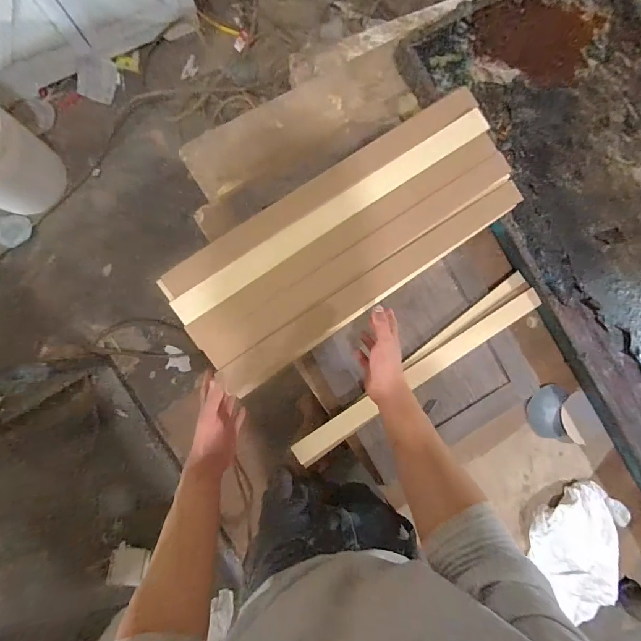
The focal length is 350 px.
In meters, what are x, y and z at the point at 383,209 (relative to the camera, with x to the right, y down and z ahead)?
(0.106, -0.181, 0.564)

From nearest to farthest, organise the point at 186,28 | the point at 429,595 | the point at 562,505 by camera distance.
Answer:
the point at 429,595, the point at 562,505, the point at 186,28

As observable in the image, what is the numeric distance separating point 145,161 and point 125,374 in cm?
74.8

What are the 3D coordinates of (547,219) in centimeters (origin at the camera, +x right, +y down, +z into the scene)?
(48.4, -21.3, 70.2)

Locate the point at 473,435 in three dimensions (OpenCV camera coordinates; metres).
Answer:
(0.321, 0.239, 0.699)

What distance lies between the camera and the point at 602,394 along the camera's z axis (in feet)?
2.27

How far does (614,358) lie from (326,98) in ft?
2.71

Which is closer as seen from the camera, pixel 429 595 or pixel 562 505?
pixel 429 595

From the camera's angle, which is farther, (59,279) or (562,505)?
(59,279)

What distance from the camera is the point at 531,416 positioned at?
710mm

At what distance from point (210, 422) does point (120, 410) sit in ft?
3.20

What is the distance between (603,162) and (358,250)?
0.65 metres

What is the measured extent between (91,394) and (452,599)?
1415 millimetres

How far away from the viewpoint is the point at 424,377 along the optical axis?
686 millimetres

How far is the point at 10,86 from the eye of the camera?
1201 millimetres

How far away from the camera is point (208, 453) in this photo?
49.9cm

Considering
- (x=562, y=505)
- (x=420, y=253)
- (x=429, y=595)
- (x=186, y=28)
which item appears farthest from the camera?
(x=186, y=28)

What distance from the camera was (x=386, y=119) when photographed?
2.334 ft

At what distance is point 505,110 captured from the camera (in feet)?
2.34

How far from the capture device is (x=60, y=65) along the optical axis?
1209 millimetres

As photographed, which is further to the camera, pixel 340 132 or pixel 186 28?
pixel 186 28

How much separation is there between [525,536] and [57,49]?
1850 millimetres

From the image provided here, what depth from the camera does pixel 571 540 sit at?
668 millimetres
